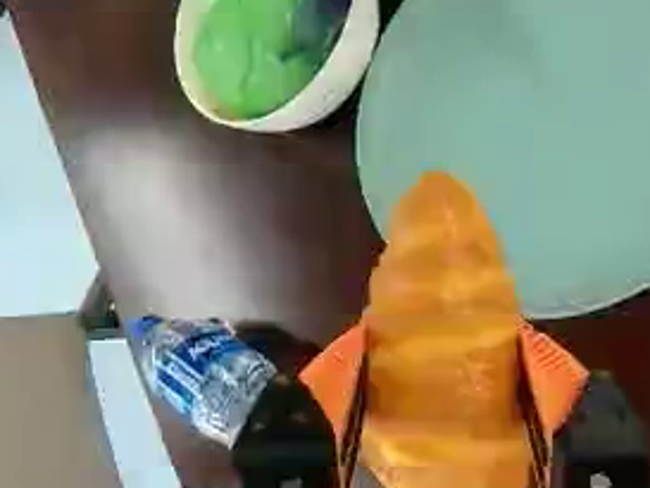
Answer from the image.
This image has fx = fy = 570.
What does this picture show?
The picture shows a gripper holding a croissant-like item near a pale green plate on a dark table, with a bowl and a plastic bottle nearby.
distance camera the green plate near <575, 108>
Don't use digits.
thirty-two centimetres
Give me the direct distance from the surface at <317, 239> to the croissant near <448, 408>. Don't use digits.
twenty-seven centimetres
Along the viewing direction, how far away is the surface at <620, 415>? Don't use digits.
twelve centimetres
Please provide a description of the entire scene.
A gripper with orange and black fingers holds a golden-brown item resembling a croissant over the edge of a round, pale green plate. The plate rests on a dark brown surface, alongside a white bowl with a green interior or contents. A clear plastic bottle with a blue label lies to the left of the gripper.
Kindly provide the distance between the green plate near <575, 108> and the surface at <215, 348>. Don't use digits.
twenty-nine centimetres
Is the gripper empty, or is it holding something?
The gripper is holding something between its fingers.
